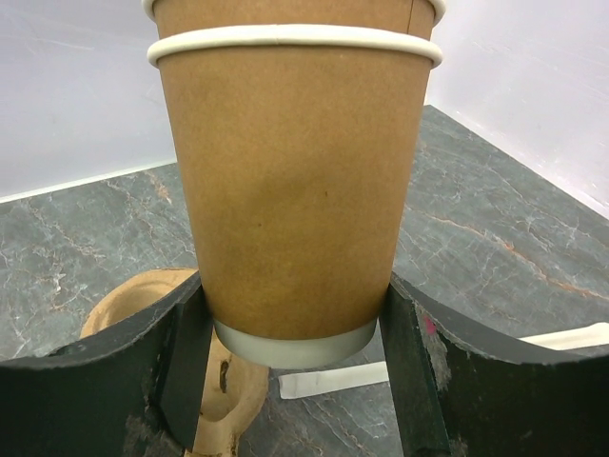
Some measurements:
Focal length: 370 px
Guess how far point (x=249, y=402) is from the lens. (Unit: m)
about 0.184 m

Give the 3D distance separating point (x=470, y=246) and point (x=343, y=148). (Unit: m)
about 0.277 m

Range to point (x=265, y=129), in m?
about 0.085 m

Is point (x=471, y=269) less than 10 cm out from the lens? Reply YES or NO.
NO

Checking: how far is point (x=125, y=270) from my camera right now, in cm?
about 30.4 cm

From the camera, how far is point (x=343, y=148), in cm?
about 8.8 cm

